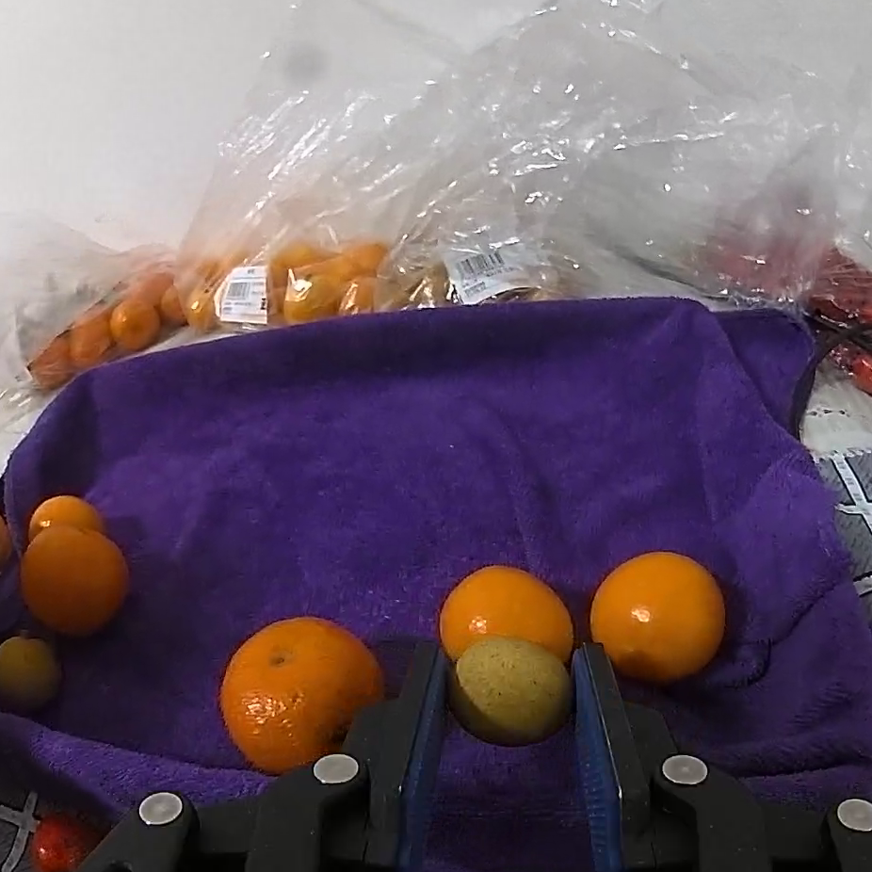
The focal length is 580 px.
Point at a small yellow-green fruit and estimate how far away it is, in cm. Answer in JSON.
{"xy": [509, 688], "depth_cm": 10.8}
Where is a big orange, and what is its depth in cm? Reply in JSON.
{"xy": [300, 693], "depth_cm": 12.0}
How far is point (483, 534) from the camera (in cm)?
18.9
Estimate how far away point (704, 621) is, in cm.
13.1
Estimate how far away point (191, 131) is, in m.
0.322
